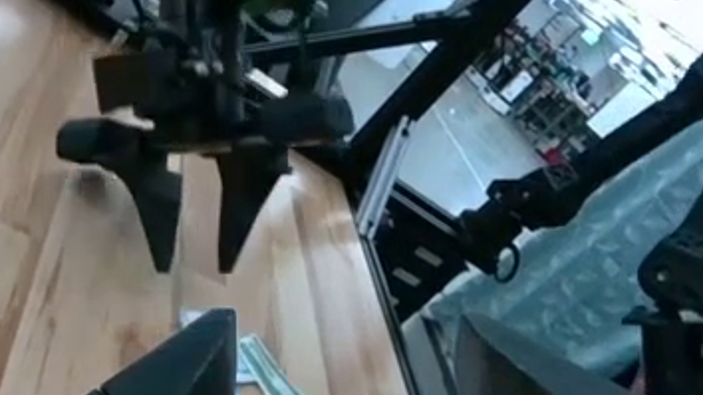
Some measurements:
In camera coordinates, the spot at [334, 205] has a depth of seventy-two centimetres.
Looking at the spot at [586, 86] and the spot at [257, 300], the camera sits closer to the spot at [257, 300].
From the viewpoint of this photo, the spot at [578, 266] is two hundred thirty-six centimetres away.
In this image, the depth of the spot at [76, 102] is roughly fifty-one centimetres.
From the lens, the spot at [654, 12] is about four hundred thirty-five centimetres away.
Looking through the camera, the spot at [545, 137] is about four hundred seventy-two centimetres away.
